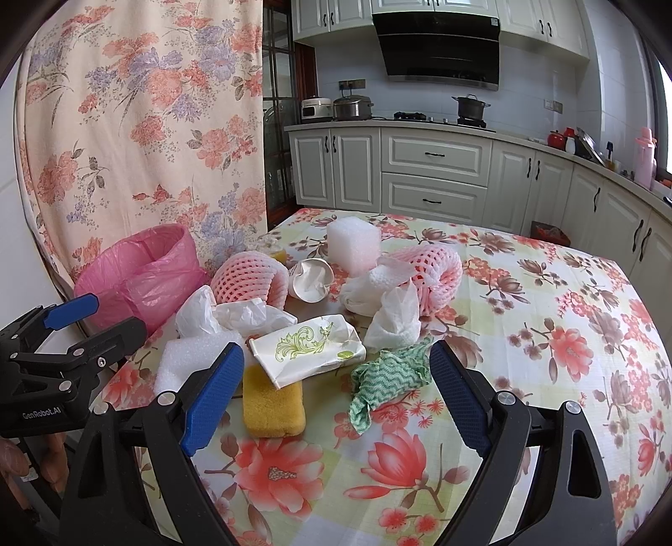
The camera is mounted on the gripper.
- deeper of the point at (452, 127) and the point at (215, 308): point at (452, 127)
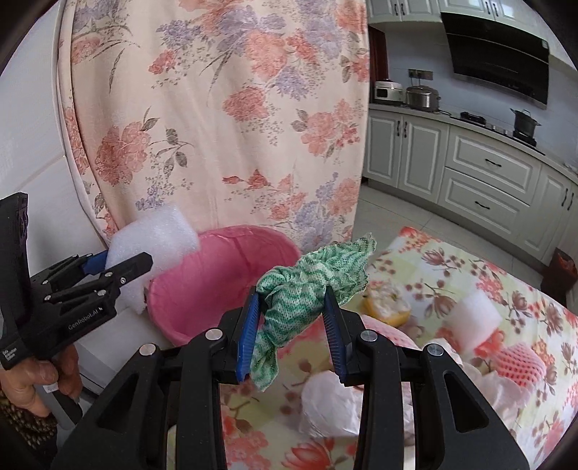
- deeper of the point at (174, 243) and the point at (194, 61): point at (194, 61)
